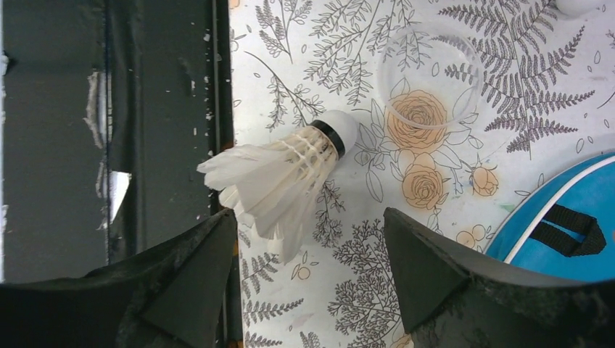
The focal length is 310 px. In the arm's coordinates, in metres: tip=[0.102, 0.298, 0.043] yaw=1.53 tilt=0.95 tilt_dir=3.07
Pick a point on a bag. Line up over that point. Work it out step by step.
Bag: pixel (554, 241)
Spot straight below the gripper: (308, 215)
Offset right in the picture ~ 0.135 m
Offset up in the picture ~ -0.015 m
Picture right, in the arm's axes = (cos(yaw), sin(yaw)) = (cos(1.53), sin(1.53)) = (0.041, 0.999)
Picture up, in the arm's axes = (-sin(yaw), cos(yaw)) = (-0.999, 0.041)
Move = offset right * picture right + offset up * picture up = 0.135 * (0.041, 0.999) + (-0.015) * (-0.999, 0.041) = (0.021, 0.134) m
Goal = tip + move = (0.102, 0.298) + (0.021, 0.134) = (0.123, 0.432) m
Length of the move = sqrt(0.021**2 + 0.134**2) = 0.136 m
Already lined up (within 0.02 m)? 0.136 >= 0.02, so no
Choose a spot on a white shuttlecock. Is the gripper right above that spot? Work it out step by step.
White shuttlecock: pixel (267, 177)
Spot straight below the gripper: (308, 215)
Offset right in the picture ~ -0.019 m
Offset up in the picture ~ 0.018 m
Picture right, in the arm's axes = (cos(yaw), sin(yaw)) = (cos(1.53), sin(1.53)) = (0.041, 0.999)
Picture up, in the arm's axes = (-sin(yaw), cos(yaw)) = (-0.999, 0.041)
Move = offset right * picture right + offset up * picture up = -0.019 * (0.041, 0.999) + 0.018 * (-0.999, 0.041) = (-0.019, -0.018) m
Goal = tip + move = (0.102, 0.298) + (-0.019, -0.018) = (0.083, 0.280) m
Length of the move = sqrt((-0.019)**2 + (-0.018)**2) = 0.026 m
Lined up (within 0.02 m)? 0.026 >= 0.02, so no
